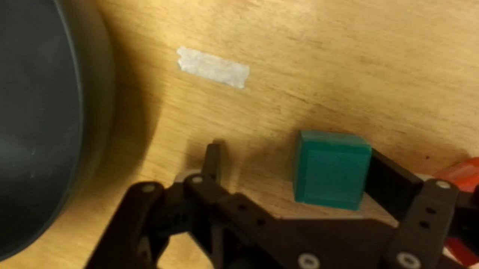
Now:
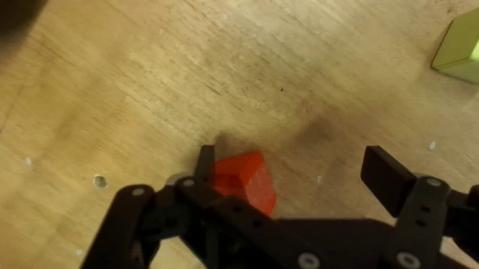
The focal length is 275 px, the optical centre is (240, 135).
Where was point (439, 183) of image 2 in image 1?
on the gripper
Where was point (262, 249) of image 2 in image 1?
on the gripper
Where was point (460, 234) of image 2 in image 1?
on the gripper
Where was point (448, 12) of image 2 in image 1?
out of view
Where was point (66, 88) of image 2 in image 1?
hidden
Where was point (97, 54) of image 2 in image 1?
hidden
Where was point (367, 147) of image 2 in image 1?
moved
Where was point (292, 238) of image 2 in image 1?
on the gripper
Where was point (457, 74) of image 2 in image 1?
out of view
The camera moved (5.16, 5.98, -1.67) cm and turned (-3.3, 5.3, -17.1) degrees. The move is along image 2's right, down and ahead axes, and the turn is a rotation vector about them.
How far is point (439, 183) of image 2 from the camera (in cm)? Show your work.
Match in image 1: it moves with the camera, so can't triangulate
Depth: about 11.4 cm
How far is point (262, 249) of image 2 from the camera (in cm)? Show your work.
Match in image 1: it moves with the camera, so can't triangulate
Depth: about 7.3 cm
